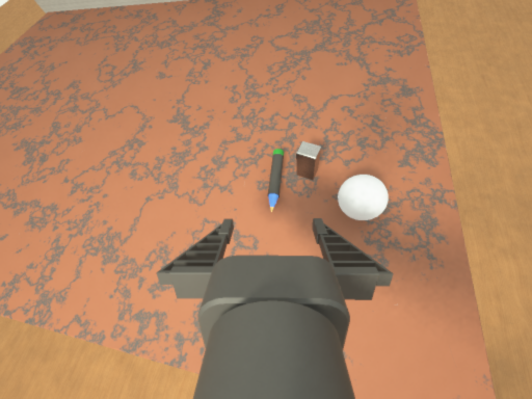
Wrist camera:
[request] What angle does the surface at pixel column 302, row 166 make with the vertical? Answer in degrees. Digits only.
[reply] 0
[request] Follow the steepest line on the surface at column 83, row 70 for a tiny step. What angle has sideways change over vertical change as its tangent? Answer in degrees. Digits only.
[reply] 90
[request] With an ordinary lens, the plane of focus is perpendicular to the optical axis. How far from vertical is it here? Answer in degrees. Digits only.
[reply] 63
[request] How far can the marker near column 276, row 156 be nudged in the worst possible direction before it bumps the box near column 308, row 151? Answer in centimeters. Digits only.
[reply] 2.2
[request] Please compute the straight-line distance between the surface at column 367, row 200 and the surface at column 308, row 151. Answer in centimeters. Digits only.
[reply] 9.4
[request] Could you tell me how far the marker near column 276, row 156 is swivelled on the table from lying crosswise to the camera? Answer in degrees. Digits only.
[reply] 83
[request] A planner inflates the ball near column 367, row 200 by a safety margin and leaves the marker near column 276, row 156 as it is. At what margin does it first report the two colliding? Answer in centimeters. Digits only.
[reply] 7.9
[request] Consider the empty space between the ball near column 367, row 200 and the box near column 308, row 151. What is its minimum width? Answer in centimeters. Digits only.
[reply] 4.3
